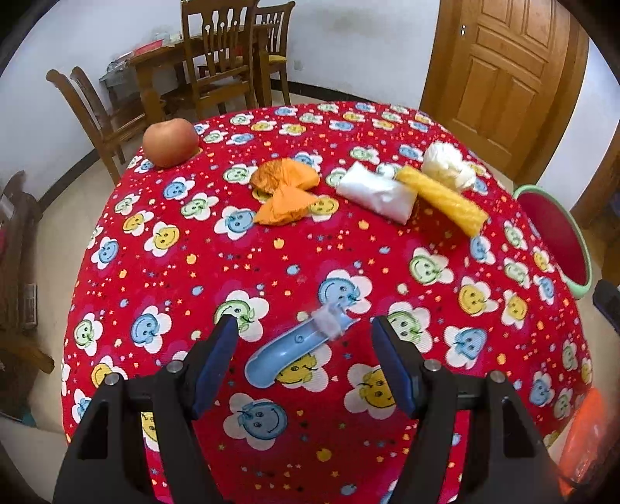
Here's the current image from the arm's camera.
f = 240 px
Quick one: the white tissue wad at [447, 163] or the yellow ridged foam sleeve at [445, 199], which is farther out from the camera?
The white tissue wad.
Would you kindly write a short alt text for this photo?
A robot gripper faces a table with a cheerful smiley-flower cloth and a few scattered objects.
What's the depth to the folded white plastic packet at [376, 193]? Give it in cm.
19.2 centimetres.
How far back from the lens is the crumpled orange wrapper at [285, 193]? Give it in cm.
19.4 centimetres.
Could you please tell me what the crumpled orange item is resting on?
The patterned tablecloth
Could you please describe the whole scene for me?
A black gripper reaches over a table covered with a red cloth printed with smiling flowers. On it are a round brownish-orange object, a crumpled orange item, a white packet, a yellow ridged piece, a white wad and a blue tube-like object. Wooden chairs, another table and a wooden door are in the background.
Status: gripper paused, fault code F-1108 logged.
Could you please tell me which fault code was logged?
F-1108
